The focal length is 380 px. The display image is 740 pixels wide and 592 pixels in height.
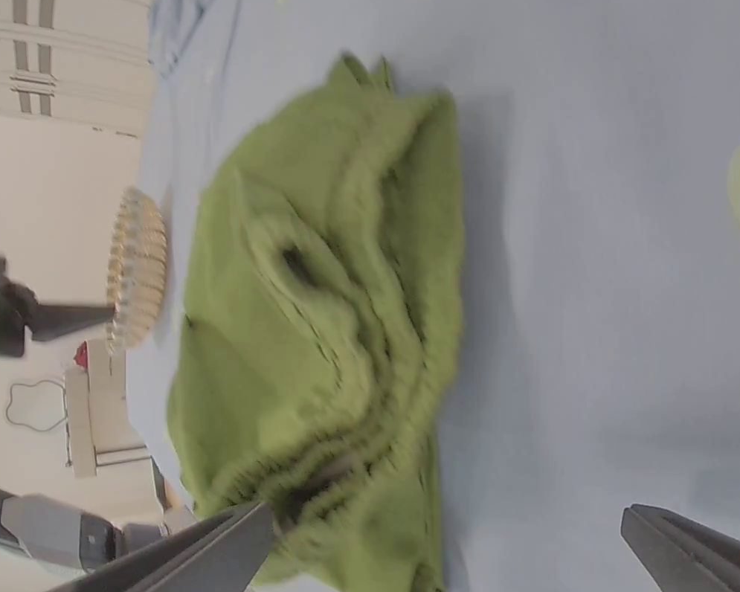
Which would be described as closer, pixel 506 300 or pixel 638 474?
pixel 638 474

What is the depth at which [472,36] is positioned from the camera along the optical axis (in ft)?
0.47

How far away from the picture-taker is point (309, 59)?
262 millimetres

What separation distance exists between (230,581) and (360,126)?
0.15m

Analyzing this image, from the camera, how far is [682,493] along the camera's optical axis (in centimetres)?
7.3

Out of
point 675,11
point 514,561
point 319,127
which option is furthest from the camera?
point 319,127

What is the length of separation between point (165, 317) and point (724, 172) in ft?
2.12

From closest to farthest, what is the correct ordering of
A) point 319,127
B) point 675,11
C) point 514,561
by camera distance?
point 675,11, point 514,561, point 319,127

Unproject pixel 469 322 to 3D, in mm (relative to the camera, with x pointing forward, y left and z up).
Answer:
(137, -36, -9)

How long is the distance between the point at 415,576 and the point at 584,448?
3.64 inches

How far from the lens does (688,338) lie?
0.08 metres

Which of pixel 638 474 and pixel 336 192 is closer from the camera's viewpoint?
pixel 638 474

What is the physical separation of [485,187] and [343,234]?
0.05 m

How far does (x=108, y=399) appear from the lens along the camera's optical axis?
2780mm

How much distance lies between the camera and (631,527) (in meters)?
0.07

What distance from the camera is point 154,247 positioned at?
0.56m

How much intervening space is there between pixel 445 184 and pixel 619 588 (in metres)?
0.14

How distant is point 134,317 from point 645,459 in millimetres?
631

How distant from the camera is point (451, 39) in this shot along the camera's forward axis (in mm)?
154

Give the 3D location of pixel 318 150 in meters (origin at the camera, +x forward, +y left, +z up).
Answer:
(0.151, 0.021, 0.058)

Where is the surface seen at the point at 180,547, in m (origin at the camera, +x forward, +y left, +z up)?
(0.065, 0.040, -0.048)

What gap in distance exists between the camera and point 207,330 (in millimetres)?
268
